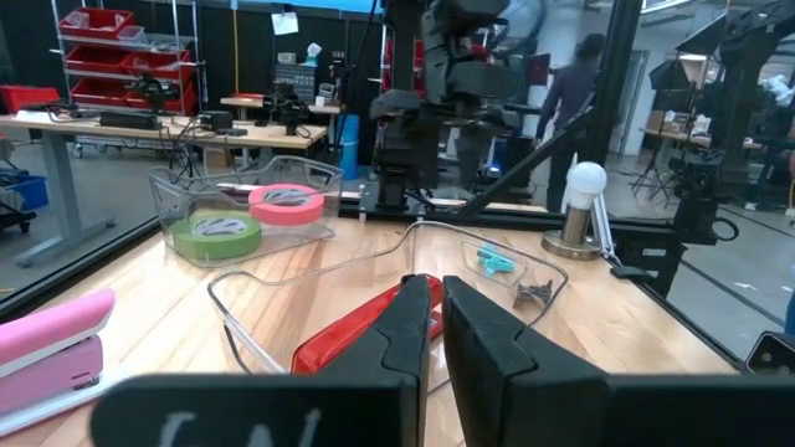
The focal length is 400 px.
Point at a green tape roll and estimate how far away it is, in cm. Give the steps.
Position in the image: (219, 235)
Edge pixels: (214, 212), (217, 259)
Span in pixels = √((217 − 214)² + (259 − 212)²) = 47 px
Real span ≈ 6.7 cm
Distance from the camera = focal length × real span / span in pixels = 400 × 6.7 / 47 = 57.0 cm
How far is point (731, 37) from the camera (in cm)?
71.2
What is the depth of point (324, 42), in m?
4.323
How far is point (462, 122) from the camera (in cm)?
47.3
